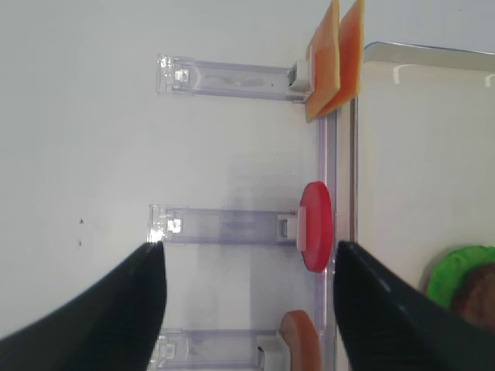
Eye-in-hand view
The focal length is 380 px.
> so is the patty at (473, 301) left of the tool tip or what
No.
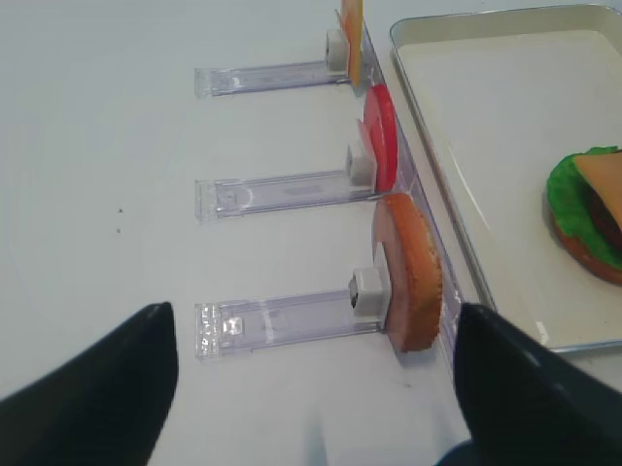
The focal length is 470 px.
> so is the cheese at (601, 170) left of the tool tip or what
No.
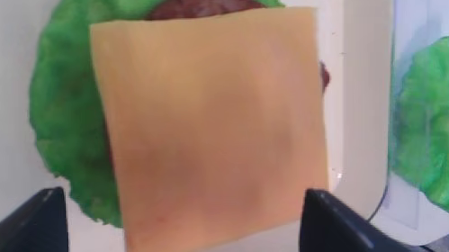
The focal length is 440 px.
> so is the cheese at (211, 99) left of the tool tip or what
No.
